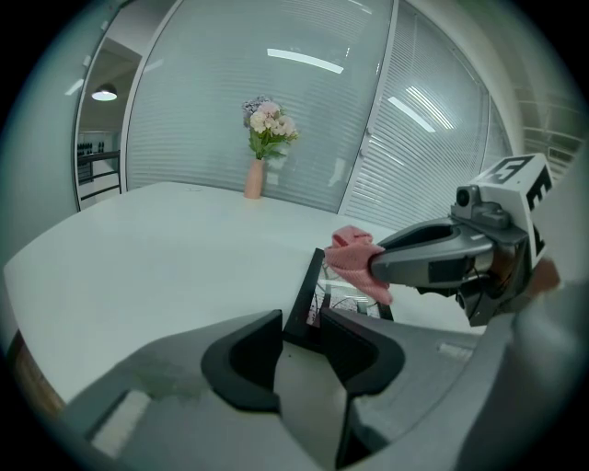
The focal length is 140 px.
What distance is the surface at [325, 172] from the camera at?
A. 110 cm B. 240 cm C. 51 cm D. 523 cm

C. 51 cm

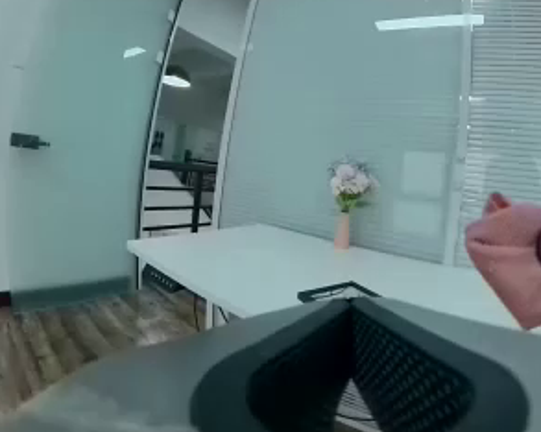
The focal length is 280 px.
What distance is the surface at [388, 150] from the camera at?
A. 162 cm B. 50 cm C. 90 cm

C. 90 cm

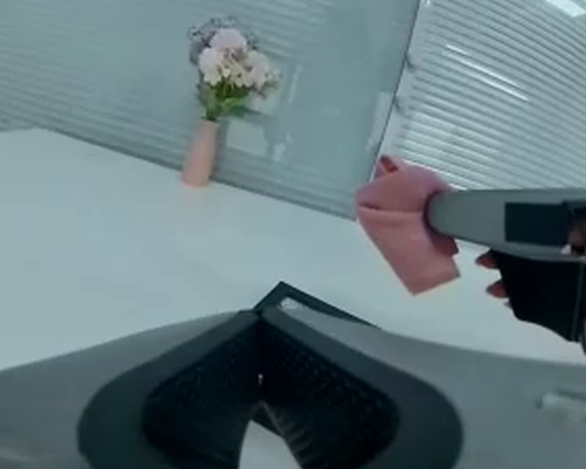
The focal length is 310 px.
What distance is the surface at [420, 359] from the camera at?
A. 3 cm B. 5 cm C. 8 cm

C. 8 cm

